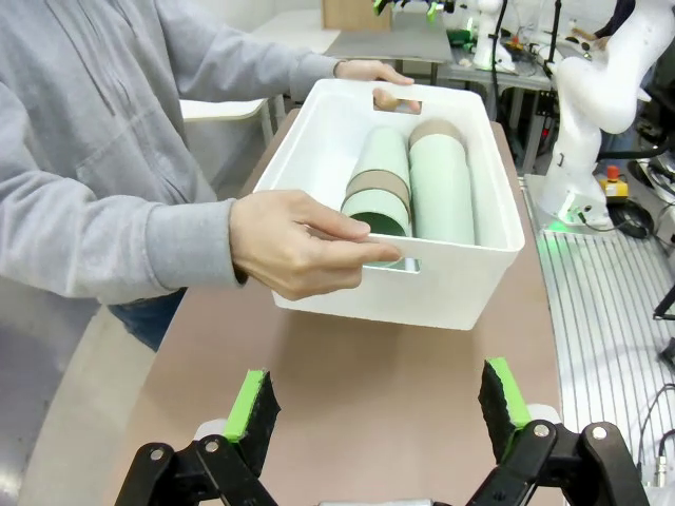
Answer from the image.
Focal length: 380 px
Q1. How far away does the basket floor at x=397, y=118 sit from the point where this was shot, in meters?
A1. around 0.559 meters

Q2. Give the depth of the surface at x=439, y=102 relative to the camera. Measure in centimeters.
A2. around 54.2 centimeters

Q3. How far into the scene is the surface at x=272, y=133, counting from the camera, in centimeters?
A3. around 143.5 centimeters

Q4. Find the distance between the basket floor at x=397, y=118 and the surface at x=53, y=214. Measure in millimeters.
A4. around 483 millimeters

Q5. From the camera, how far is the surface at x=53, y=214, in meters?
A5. around 0.292 meters

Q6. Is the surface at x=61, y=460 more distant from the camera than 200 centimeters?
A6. no

